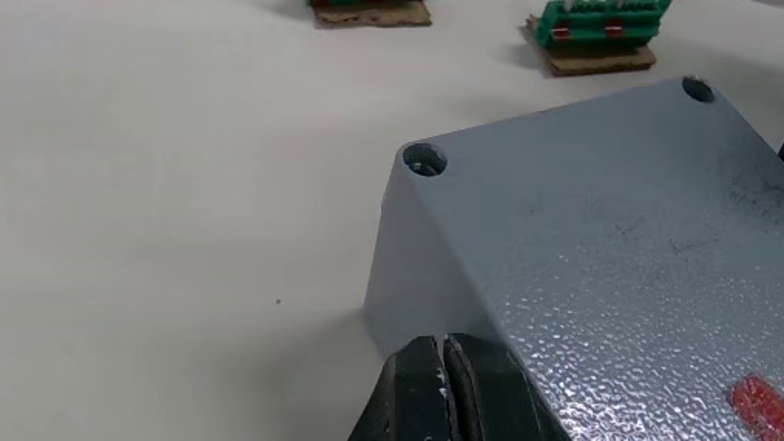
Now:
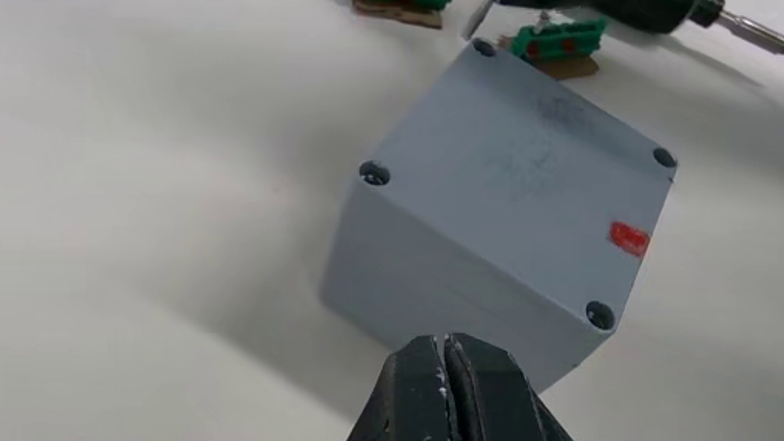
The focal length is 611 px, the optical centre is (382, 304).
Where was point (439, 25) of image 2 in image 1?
[427, 20]
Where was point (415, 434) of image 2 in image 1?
on the gripper
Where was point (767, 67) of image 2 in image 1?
out of view
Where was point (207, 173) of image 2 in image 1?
[176, 303]
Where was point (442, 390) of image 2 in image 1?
on the gripper
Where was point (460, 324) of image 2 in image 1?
out of view
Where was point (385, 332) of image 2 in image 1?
out of view
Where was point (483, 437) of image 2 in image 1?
on the gripper
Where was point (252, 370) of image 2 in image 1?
out of view
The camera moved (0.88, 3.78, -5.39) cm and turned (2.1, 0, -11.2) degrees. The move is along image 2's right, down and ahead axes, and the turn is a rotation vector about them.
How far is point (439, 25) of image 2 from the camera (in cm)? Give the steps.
In image 1: (427, 20)
Lens distortion: small
Corrected for the turn = (427, 20) rotated by (-2.1, 0, 11.2) degrees = (478, 60)
Parallax in x = 478 - 439 = 39 px
Pixels from centre = 478 - 382 = 96 px
Depth = (focal length × move right - pixels from centre × move ahead) / parallax = (611 × 0.88 - 96 × (-5.39)) / 39 = (537.68 - (-517.44)) / 39 = 1055.12 / 39 = 27.1 cm
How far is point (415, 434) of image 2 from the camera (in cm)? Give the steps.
In image 1: it moves with the camera, so can't triangulate
Depth ≈ 6.7 cm
